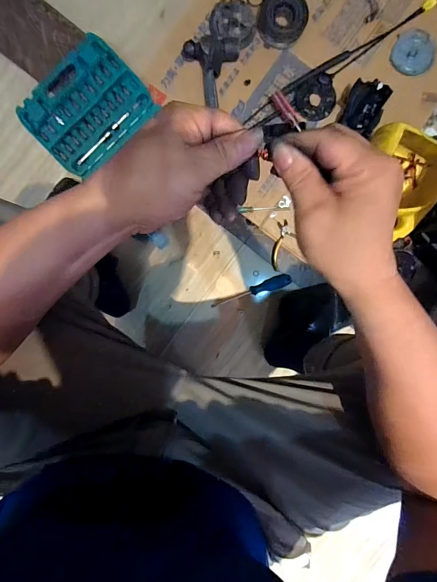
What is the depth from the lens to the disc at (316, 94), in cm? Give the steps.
Edge pixels: (290, 103), (332, 81)
Physical span across the line of sight ≈ 11.0 cm
Apparent span = √((332 - 290)² + (103 - 81)²) = 47 px
Focal length ≈ 310 px
Depth = focal length · physical span / apparent span = 310 · 11.0 / 47 = 72.6 cm
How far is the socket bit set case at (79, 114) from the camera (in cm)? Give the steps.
Edge pixels: (42, 146), (126, 64)
Physical span across the line of sight ≈ 26.6 cm
Apparent span = √((126 - 42)² + (146 - 64)²) = 117 px
Depth = focal length · physical span / apparent span = 310 · 26.6 / 117 = 70.5 cm
